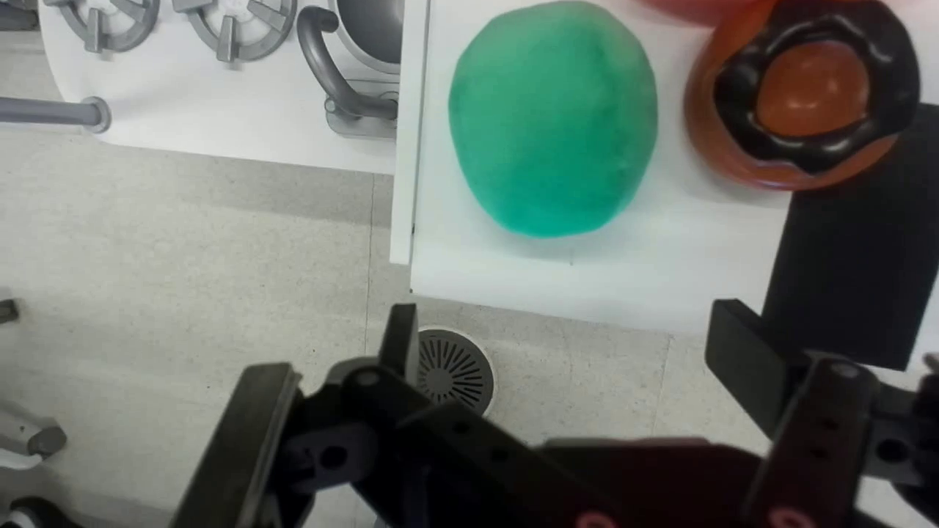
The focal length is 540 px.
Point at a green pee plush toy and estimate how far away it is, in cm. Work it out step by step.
Position in the image: (552, 92)
Opposite edges: (452, 134), (657, 105)
Size in pixels = sqrt((657 - 452)**2 + (134 - 105)**2) = 207 px
Physical size ~ 5.9 cm
Depth = focal length * physical size / size in pixels = 540 * 5.9 / 207 = 15.4 cm
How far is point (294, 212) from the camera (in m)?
1.109
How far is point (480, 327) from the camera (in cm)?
108.3
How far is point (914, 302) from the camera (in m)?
0.184
